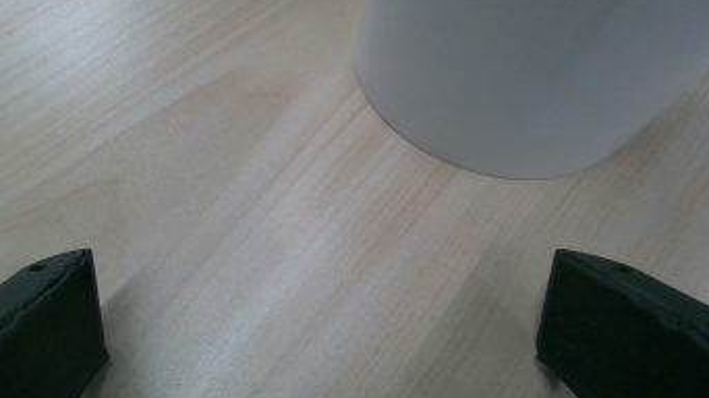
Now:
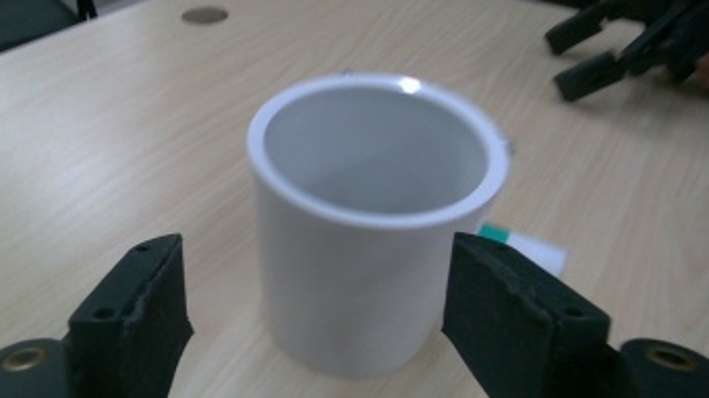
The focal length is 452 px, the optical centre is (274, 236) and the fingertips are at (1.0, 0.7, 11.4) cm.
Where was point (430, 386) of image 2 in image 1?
[650, 195]
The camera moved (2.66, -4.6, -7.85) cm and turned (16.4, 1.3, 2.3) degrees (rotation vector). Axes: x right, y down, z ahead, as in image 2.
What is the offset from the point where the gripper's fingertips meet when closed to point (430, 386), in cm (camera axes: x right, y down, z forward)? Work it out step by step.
In image 1: (650, 195)
Lens distortion: small
Without the rotation = (650, 195) rotated by (-16.4, -1.3, -2.3) degrees = (637, 310)
Disparity in x = 637 - 430 = 207 px
Pixels from centre = 637 - 274 = 363 px
Depth = (focal length * move right - pixels from centre * move ahead) / disparity = (452 * 2.66 - 363 * (-7.85)) / 207 = (1202.32 - (-2849.55)) / 207 = 4051.87 / 207 = 19.6 cm
Right of the camera = (x - centre x) * depth / focal length = (430 - 274) * 19.6 / 452 = 6.8 cm
Down from the camera = (y - centre y) * depth / focal length = (386 - 236) * 19.6 / 452 = 6.5 cm
Offset = (right, down, depth) - fingertips = (6.8, 6.5, 19.6) - (1.0, 0.7, 11.4) = (5.8, 5.8, 8.2) cm
Between the fingers? no
